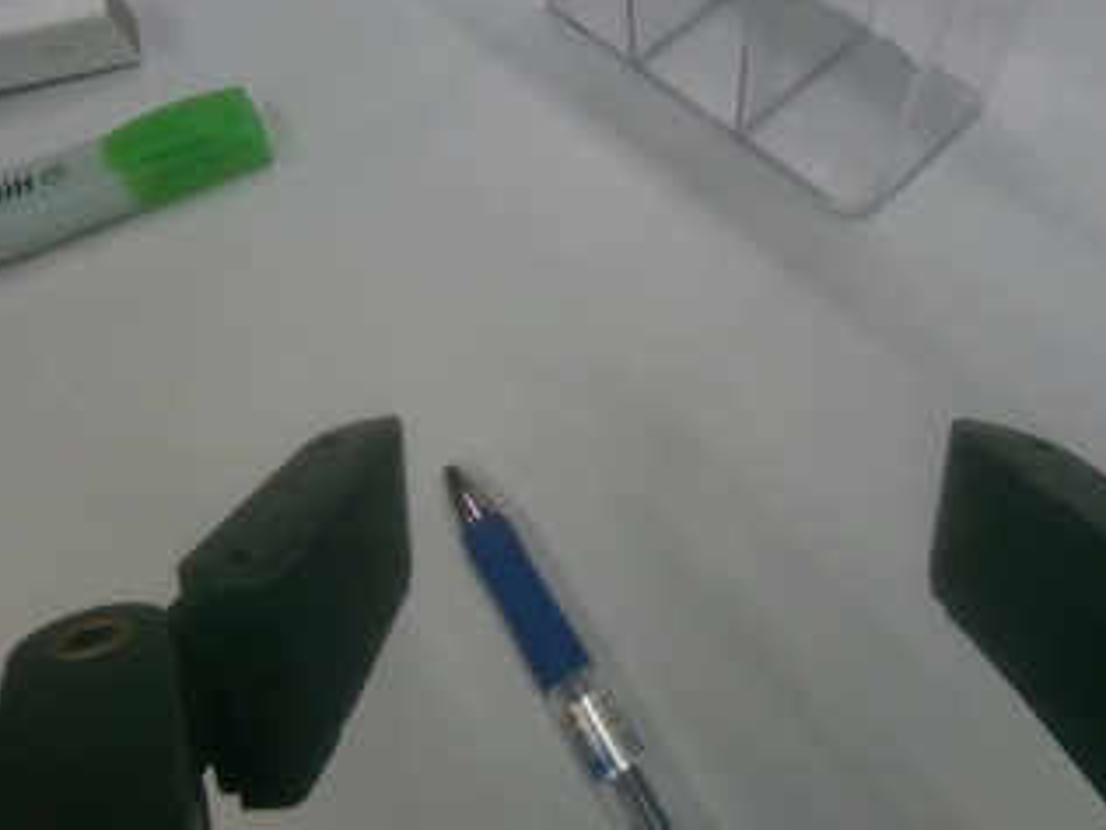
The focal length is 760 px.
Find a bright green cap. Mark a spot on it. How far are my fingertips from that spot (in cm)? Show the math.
Where the fingertips would meet: pixel (660, 454), depth ≈ 11.2 cm
Bright green cap: pixel (197, 141), depth ≈ 21.2 cm
Forward = object depth - fingertip depth = 21.2 - 11.2 = 10.0 cm
Right of the fingertips ≈ -12.2 cm
Down from the fingertips ≈ -8.2 cm
Total distance = √(forward² + right² + down²) = √(10.0² + (-12.2)² + (-8.2)²) = 17.8 cm
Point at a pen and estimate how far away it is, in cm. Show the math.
Pixel: (579, 698)
Edge pixels: (529, 665), (578, 637)
Apparent span = √((578 - 529)² + (665 - 637)²) = 56 px
Real span ≈ 1.1 cm
Depth = focal length · real span / apparent span = 760 · 1.1 / 56 = 14.9 cm
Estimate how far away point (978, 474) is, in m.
0.088
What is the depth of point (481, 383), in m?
0.189
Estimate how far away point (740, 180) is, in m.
0.209
